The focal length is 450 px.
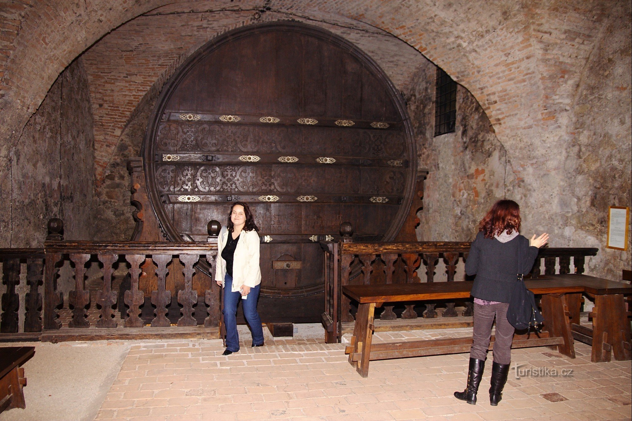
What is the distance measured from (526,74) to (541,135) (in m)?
0.67

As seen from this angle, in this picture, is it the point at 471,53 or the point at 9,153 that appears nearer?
the point at 9,153

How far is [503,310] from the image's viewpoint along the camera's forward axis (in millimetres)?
2717

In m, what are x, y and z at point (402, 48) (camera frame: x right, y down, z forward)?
(1.28, -2.39, 6.68)

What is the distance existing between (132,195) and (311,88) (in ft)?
6.53

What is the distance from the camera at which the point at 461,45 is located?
5082mm

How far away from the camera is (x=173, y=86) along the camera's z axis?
4160 millimetres

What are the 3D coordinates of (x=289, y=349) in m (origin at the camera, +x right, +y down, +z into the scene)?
(-0.21, 1.09, 3.56)

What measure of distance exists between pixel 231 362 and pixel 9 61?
120 inches

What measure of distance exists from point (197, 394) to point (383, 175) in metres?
2.78

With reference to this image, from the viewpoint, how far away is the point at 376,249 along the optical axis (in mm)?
3939

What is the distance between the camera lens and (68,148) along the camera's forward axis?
19.2ft

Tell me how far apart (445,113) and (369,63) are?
2.28 metres

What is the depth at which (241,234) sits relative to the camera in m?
3.52

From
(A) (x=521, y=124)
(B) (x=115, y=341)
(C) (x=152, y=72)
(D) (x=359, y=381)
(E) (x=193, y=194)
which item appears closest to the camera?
(D) (x=359, y=381)

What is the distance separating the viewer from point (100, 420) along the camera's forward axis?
93.0 inches

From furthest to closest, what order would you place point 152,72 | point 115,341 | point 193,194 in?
point 152,72
point 193,194
point 115,341

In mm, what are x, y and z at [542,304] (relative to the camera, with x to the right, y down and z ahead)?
(1914, 796, 3824)

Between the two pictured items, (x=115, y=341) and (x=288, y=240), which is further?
(x=288, y=240)

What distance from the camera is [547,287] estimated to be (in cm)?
343

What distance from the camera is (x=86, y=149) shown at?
21.4 ft

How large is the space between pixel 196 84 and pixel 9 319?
2529mm

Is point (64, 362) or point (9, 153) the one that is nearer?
point (64, 362)
